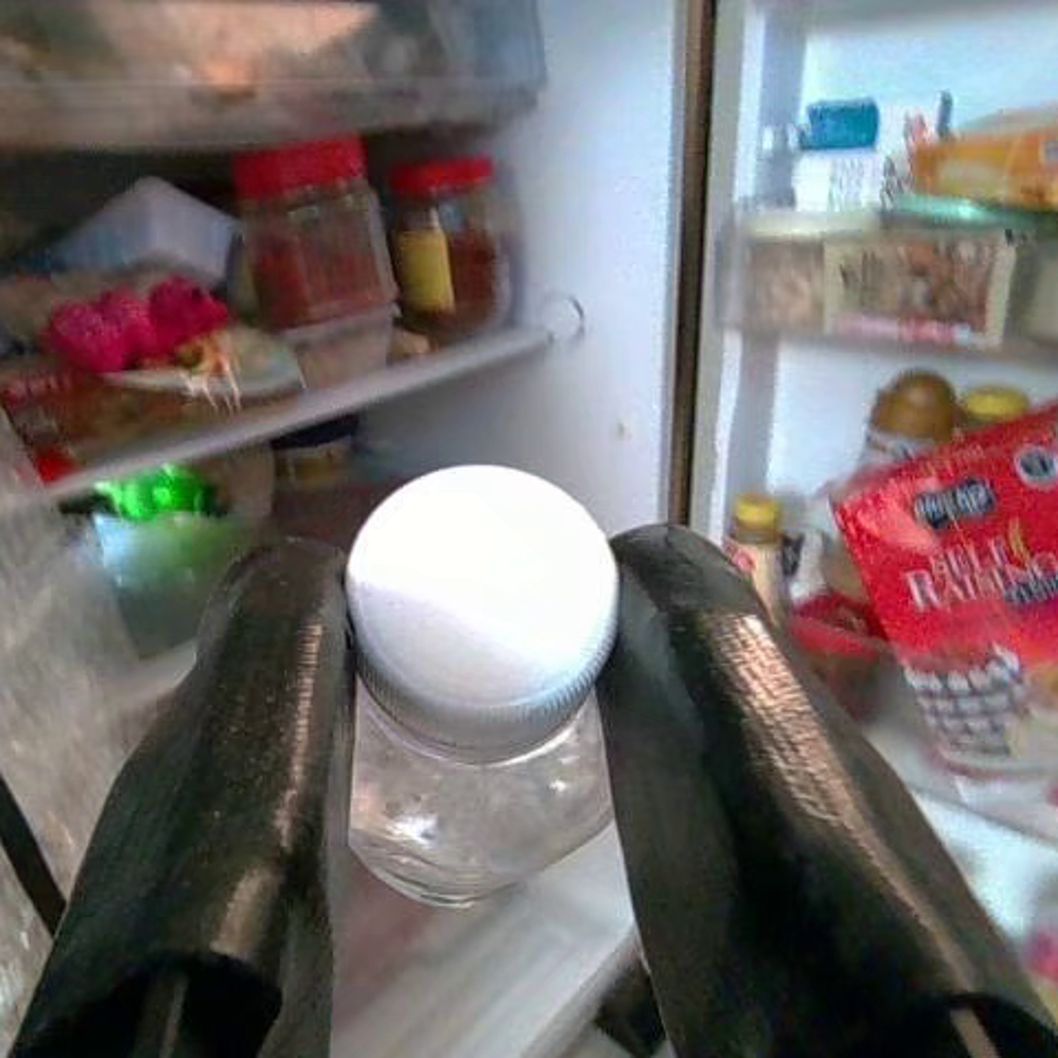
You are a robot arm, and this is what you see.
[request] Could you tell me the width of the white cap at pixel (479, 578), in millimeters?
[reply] 26 millimeters
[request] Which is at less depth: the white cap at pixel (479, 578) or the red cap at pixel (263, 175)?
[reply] the white cap
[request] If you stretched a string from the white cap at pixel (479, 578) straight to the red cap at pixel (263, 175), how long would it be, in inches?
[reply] 20.9 inches
